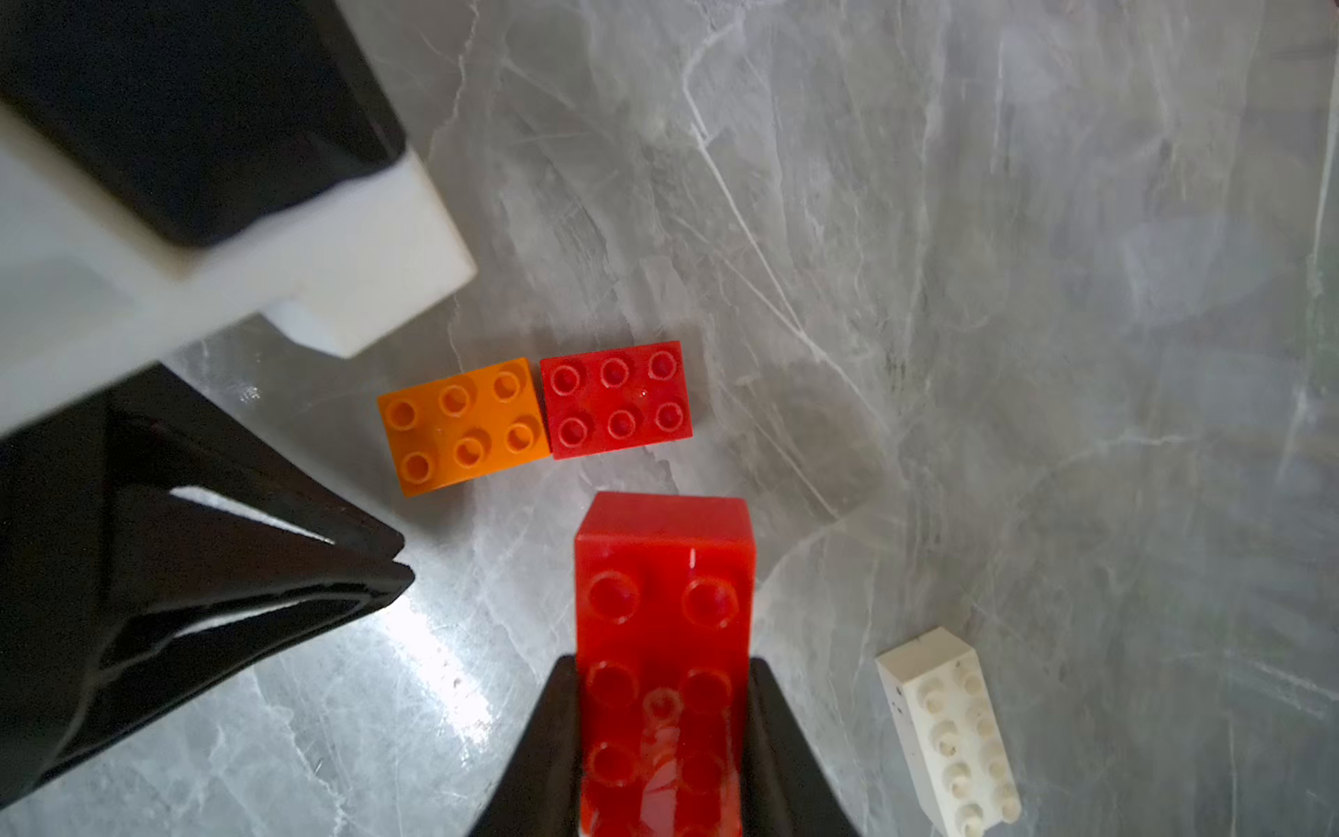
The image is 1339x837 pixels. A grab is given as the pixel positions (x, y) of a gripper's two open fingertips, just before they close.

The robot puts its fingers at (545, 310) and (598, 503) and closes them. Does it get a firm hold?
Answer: Yes

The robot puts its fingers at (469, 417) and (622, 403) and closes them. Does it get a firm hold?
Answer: No

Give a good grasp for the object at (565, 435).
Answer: [[532, 330], [561, 489]]

